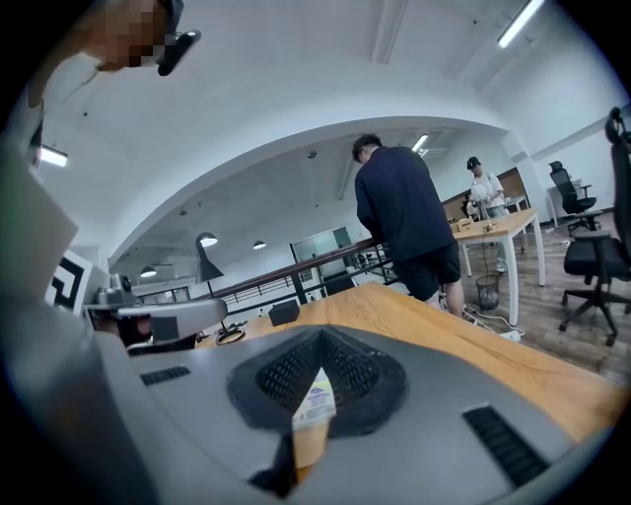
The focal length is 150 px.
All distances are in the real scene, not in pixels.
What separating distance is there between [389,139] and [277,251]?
6078 millimetres

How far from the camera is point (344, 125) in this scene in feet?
3.899

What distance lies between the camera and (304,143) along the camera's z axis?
4.260 feet

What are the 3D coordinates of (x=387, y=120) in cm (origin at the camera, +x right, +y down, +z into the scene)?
(74.8, -138.8, 119.0)

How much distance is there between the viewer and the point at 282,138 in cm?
116.1

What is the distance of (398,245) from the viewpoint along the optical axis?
2.620 ft

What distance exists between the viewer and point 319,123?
1153mm

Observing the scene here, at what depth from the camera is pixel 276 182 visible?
399.4 centimetres

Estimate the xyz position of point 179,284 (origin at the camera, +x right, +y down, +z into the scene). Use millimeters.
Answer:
(-6467, 1556, 5456)

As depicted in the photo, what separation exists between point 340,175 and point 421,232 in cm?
468.5

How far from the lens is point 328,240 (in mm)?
7782

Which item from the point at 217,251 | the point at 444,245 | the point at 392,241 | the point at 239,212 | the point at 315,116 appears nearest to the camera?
the point at 444,245

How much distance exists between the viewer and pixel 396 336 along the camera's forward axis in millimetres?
290

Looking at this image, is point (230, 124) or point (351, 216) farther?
point (351, 216)

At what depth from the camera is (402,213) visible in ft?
2.426

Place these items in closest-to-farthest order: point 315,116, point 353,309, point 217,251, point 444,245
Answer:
point 353,309
point 444,245
point 315,116
point 217,251

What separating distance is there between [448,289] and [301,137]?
1755 millimetres

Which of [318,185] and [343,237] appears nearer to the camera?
[318,185]

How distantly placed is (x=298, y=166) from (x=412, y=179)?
359.9 cm

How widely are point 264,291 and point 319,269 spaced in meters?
2.972

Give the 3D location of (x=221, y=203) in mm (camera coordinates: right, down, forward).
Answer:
(-2826, -1409, 3834)

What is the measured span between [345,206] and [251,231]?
176.48 inches

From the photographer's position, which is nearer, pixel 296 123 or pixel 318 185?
pixel 296 123
